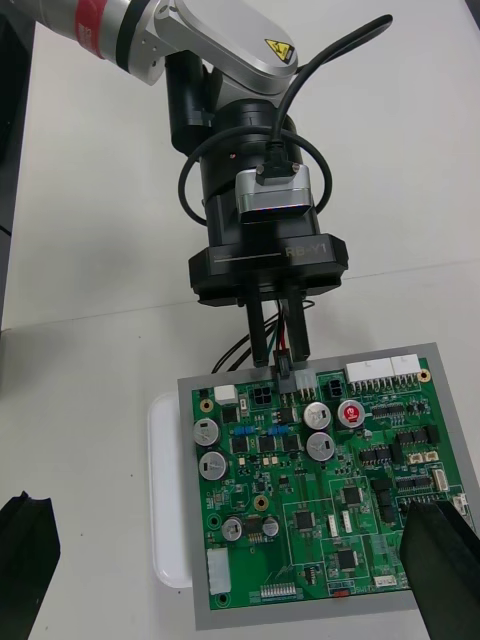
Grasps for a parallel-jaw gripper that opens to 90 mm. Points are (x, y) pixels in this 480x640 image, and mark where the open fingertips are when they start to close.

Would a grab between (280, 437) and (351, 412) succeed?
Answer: No

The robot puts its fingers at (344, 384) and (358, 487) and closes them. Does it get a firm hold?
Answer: No

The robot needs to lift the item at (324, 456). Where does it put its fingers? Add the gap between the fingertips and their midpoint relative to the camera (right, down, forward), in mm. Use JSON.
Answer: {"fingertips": [[302, 390], [333, 479]], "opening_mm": 61, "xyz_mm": [56, 76, 267]}

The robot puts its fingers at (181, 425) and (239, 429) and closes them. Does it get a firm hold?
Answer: Yes

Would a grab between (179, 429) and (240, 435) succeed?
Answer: Yes

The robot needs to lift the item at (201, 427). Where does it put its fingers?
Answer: [[183, 432], [236, 434]]

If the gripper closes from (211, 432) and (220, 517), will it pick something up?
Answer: No

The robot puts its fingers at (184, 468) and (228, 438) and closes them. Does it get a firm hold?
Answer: No

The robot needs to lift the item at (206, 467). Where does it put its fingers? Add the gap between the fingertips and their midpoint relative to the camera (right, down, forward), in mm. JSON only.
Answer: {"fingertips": [[196, 486], [238, 451]], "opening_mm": 37, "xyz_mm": [-11, 101, 267]}

